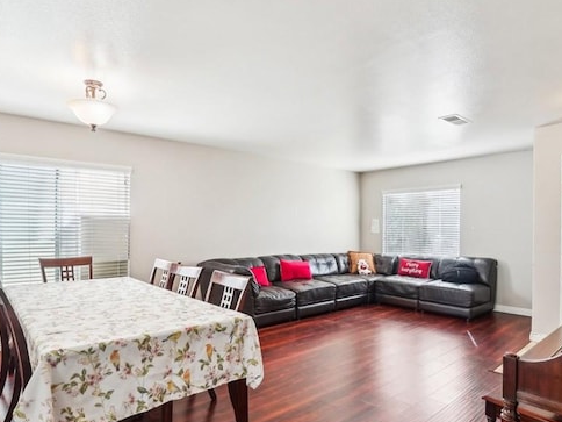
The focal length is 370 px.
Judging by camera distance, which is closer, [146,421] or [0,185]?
[146,421]

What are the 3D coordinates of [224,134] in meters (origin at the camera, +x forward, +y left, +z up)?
(4.61, 0.70, 0.95)

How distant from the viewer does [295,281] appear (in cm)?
559

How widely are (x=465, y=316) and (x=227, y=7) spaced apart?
190 inches

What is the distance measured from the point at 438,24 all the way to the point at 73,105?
2504 millimetres

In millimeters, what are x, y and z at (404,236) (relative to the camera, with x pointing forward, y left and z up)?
(6859, -2308, -482)

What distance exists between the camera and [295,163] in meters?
6.52

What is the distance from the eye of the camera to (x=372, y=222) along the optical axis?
747cm

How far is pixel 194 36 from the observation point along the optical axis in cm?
223

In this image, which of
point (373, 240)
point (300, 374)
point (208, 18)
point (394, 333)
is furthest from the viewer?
point (373, 240)

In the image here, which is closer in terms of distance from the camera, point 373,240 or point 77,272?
point 77,272

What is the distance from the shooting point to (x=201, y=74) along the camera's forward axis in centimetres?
281

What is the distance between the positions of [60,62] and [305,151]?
361 cm

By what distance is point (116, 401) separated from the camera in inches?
64.0

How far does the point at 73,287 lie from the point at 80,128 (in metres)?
2.10

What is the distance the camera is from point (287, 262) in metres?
5.84

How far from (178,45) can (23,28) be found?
2.80 feet

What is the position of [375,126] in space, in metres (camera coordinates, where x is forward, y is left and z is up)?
(4.18, -1.07, 0.95)

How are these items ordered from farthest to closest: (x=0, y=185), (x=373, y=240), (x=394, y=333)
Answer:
(x=373, y=240), (x=394, y=333), (x=0, y=185)

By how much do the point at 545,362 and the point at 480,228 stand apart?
485 centimetres

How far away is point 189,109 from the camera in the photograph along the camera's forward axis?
364 cm

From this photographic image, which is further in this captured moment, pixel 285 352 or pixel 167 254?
pixel 167 254

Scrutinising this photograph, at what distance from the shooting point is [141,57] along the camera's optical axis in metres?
2.51
